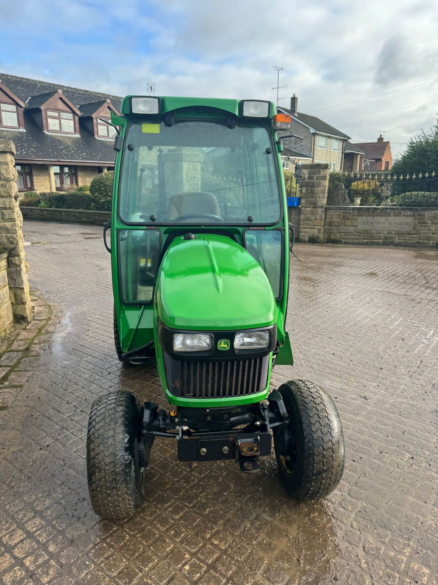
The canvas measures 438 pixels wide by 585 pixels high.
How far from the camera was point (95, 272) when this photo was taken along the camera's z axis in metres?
9.78

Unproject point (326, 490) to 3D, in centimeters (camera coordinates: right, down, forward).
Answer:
(70, 129, 265)

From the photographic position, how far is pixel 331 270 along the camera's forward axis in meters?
10.1

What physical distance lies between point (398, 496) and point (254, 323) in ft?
5.81

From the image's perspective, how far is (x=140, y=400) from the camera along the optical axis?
411 centimetres

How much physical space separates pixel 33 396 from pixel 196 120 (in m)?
3.17

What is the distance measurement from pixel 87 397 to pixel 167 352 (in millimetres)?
2217

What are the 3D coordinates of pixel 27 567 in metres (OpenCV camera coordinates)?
(-1.11, 1.58, 2.36)

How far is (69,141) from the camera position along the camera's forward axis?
1139 inches

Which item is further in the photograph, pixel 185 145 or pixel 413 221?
pixel 413 221

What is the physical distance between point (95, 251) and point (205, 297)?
10694 mm

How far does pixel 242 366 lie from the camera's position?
2.42 metres

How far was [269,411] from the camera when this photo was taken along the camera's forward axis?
2836mm

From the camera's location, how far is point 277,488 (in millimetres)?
2967

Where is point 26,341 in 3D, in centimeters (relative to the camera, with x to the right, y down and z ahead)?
(-265, 68, 562)

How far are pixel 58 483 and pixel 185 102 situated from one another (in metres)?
3.12

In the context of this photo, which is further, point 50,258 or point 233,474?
point 50,258

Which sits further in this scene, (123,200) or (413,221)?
(413,221)

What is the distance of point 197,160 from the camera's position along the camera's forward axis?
3.61m

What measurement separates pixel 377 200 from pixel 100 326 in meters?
11.1

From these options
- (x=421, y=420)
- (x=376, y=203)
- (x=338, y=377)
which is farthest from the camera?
(x=376, y=203)

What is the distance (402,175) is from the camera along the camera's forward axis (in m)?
15.5

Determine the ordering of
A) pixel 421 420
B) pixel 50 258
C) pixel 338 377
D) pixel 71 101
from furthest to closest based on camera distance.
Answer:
pixel 71 101 → pixel 50 258 → pixel 338 377 → pixel 421 420
